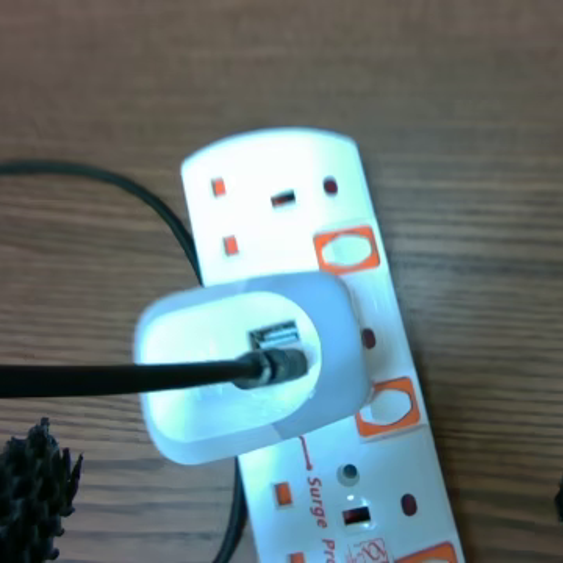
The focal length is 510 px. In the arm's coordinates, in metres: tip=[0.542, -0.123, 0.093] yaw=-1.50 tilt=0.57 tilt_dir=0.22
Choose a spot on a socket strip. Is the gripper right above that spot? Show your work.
Socket strip: pixel (343, 485)
Spot straight below the gripper: (347, 425)
Gap right in the image ~ -0.003 m
Gap up in the image ~ -0.022 m
Image right, in the arm's axes = (cos(yaw), sin(yaw)) = (cos(-1.50), sin(-1.50)) = (0.071, -0.997)
Image up, in the arm's axes = (-sin(yaw), cos(yaw)) = (0.997, 0.071)
Move = gap right * image right + gap up * image up = -0.003 * (0.071, -0.997) + (-0.022) * (0.997, 0.071) = (-0.022, 0.001) m
Goal = tip + move = (0.542, -0.123) + (-0.022, 0.001) = (0.520, -0.122) m
Length of the move = sqrt((-0.022)**2 + 0.001**2) = 0.022 m
Lined up (within 0.02 m)? 0.022 >= 0.02, so no
